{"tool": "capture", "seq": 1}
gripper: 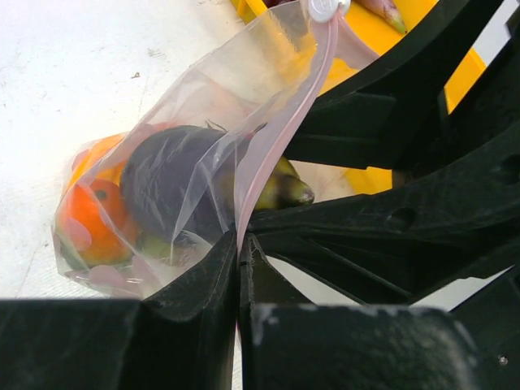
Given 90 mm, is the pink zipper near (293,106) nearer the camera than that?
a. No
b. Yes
a.
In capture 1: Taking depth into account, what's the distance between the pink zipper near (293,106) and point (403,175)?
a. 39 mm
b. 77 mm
b.
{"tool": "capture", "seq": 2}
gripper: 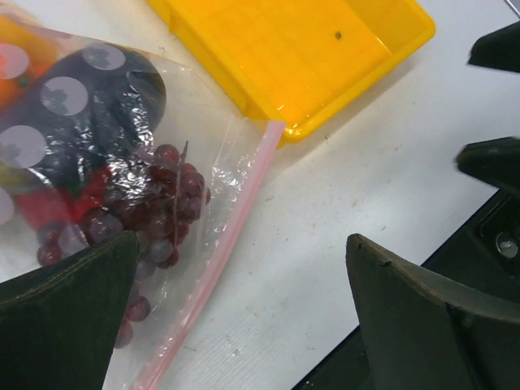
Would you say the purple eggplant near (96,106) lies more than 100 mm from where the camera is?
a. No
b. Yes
b.
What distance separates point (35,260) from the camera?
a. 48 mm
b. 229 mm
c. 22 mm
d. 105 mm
b.
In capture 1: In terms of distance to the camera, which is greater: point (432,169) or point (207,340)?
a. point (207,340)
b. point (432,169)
b.
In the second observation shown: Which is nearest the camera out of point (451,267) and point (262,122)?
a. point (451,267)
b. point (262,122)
b.
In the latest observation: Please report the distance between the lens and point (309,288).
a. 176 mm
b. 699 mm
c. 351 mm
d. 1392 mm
c.
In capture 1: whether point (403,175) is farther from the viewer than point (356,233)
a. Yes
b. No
a.
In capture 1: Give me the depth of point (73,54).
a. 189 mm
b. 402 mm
b.
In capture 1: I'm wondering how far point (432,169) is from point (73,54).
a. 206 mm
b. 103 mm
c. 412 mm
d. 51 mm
c.
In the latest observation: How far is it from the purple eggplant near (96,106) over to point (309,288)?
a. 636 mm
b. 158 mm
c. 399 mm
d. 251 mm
d.
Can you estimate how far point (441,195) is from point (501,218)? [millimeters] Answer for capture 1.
17 mm
